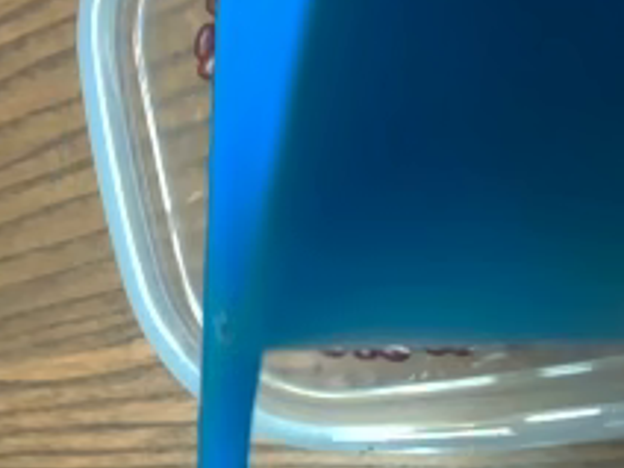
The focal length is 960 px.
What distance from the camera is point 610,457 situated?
0.223 meters

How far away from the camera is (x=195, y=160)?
0.185 meters

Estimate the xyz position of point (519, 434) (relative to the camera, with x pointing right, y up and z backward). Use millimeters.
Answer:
(35, -34, -162)

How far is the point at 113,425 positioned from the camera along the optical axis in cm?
25.9

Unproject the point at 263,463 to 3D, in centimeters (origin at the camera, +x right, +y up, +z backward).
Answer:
(-1.3, -6.1, -24.7)

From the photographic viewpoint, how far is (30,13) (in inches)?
10.27

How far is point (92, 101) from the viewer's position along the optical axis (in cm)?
17.6

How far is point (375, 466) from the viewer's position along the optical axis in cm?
23.8

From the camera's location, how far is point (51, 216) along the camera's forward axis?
261mm

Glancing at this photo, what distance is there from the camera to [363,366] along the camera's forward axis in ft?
0.604

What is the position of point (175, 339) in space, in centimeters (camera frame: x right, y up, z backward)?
(-2.5, -2.0, -17.3)

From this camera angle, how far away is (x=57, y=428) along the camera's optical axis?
0.866 feet
